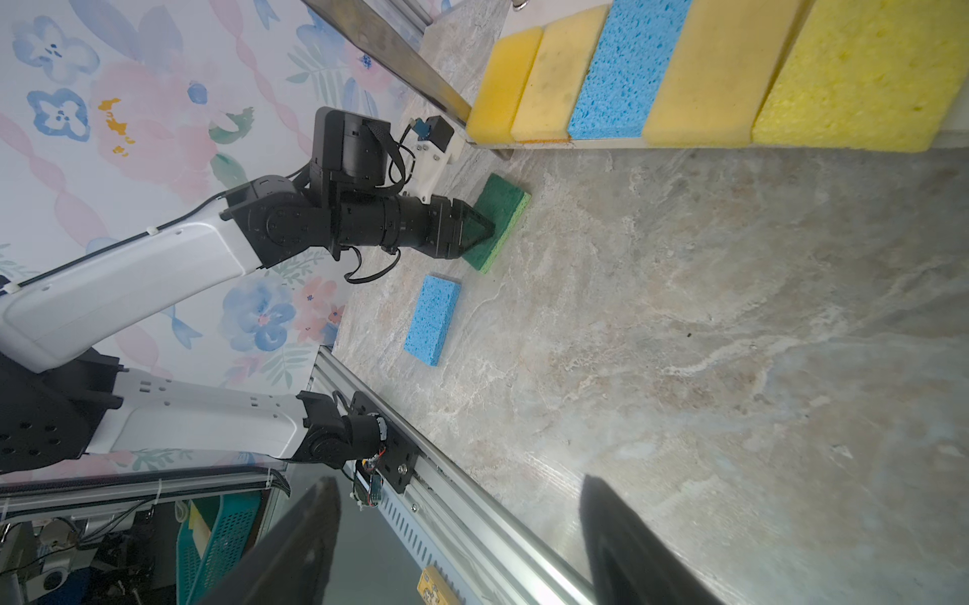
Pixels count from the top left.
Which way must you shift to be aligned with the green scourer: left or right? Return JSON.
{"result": "right"}
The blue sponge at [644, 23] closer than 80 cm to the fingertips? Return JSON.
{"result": true}
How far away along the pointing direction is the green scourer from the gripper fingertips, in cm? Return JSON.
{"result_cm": 40.0}
